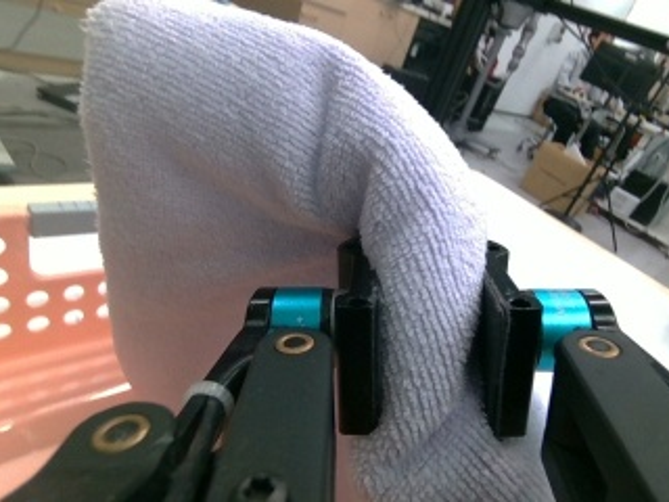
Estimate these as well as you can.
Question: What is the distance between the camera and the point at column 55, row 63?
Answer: 215.9 centimeters

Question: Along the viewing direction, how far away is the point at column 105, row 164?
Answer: 10.0 centimeters

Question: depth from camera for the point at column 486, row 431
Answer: 7.8 centimeters

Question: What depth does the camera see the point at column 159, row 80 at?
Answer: 9.0 centimeters

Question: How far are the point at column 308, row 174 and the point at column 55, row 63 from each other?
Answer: 256.5 centimeters

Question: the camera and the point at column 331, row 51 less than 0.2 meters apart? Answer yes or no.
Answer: Yes

